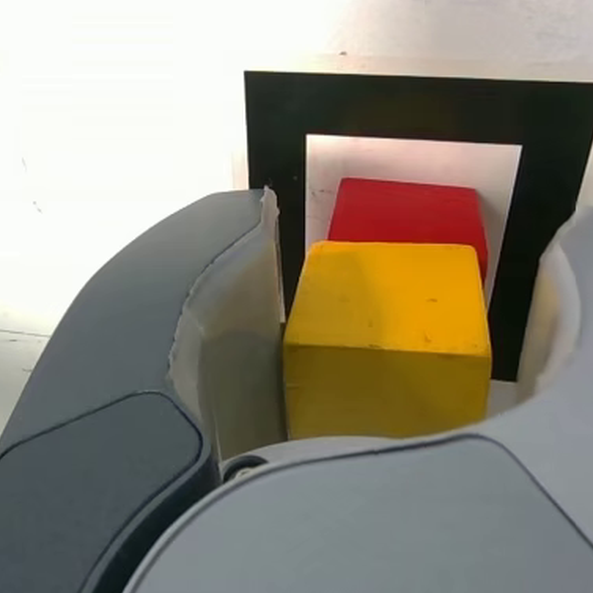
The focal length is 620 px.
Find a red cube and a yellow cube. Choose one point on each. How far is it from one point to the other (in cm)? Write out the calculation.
Red cube: pixel (409, 208), depth: about 17.0 cm
Yellow cube: pixel (386, 340), depth: about 11.9 cm
Difference in the image plane: about 3.3 cm
Depth difference = 17.0 - 11.9 = 5.1 cm
Distance = sqrt(difference in the image plane^2 + depth difference^2) = sqrt(3.3^2 + 5.1^2) = 6.1 cm
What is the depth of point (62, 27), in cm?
17.9
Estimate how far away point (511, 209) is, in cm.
18.1
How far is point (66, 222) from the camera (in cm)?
21.6
